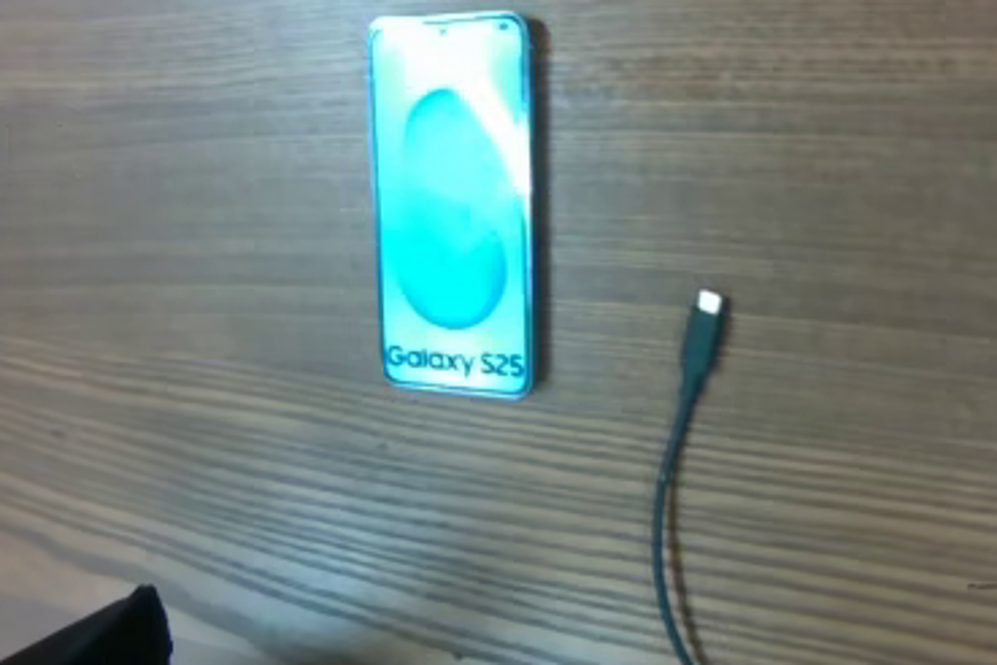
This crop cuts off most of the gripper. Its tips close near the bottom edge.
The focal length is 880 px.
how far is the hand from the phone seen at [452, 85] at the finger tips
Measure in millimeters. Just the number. 280
